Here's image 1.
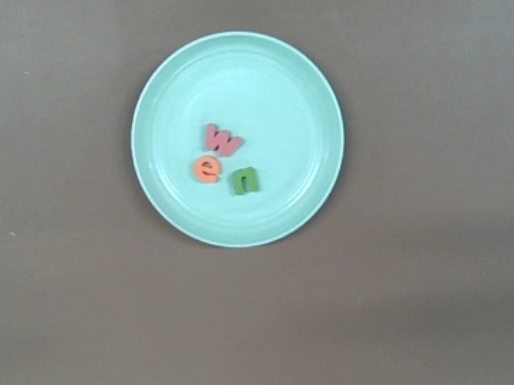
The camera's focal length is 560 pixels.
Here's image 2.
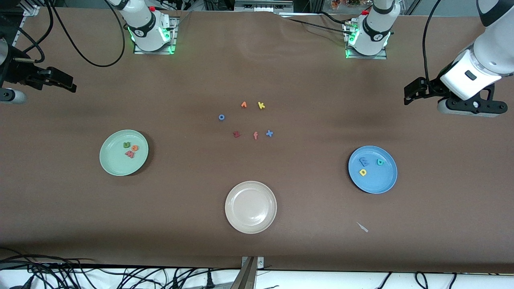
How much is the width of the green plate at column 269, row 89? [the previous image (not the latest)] 20.0 cm.
